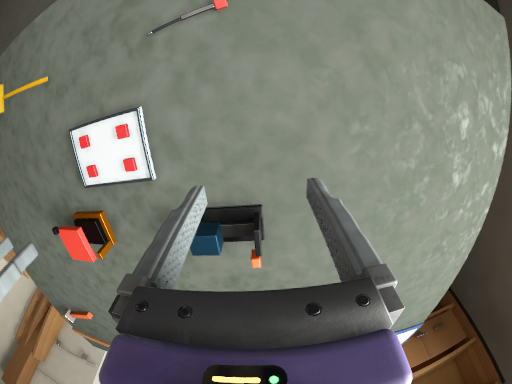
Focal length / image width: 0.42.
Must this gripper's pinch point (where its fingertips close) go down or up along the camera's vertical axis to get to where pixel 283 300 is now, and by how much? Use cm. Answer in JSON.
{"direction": "down", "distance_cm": 3.2}

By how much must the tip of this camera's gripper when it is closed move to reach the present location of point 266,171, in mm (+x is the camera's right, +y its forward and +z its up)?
(19, 208, 36)

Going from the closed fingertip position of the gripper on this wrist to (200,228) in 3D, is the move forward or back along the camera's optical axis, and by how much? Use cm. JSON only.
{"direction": "forward", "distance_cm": 20.4}

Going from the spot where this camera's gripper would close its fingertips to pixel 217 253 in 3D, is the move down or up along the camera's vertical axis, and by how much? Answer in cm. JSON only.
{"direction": "down", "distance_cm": 11.1}

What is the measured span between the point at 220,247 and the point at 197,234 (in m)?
0.049

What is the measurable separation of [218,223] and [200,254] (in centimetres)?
6.7

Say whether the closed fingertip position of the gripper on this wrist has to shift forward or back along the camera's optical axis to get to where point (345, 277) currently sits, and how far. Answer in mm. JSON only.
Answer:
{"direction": "back", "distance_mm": 86}

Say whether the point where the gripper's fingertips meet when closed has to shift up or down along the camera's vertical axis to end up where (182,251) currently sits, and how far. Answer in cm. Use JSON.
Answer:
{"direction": "down", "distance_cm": 3.3}

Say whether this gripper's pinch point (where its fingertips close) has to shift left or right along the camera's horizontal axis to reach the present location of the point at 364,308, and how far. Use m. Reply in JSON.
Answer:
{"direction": "right", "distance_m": 0.031}

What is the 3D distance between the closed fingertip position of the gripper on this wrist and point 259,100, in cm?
21.4

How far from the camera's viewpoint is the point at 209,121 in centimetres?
33.8

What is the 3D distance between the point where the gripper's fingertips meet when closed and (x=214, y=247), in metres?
0.228

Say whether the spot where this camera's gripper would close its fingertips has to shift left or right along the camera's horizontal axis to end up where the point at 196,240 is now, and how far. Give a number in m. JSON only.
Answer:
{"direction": "left", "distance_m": 0.104}

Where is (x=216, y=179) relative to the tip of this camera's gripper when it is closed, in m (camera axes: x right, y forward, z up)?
(-0.072, 0.215, 0.022)

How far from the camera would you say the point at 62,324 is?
1.309 m

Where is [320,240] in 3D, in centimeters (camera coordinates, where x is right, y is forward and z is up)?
(14.1, 44.3, -10.6)

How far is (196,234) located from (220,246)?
0.050 m

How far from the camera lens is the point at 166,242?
100 mm

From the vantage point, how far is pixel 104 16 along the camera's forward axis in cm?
23.3

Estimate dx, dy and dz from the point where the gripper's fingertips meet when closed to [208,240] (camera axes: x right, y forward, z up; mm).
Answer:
(-82, 186, -84)
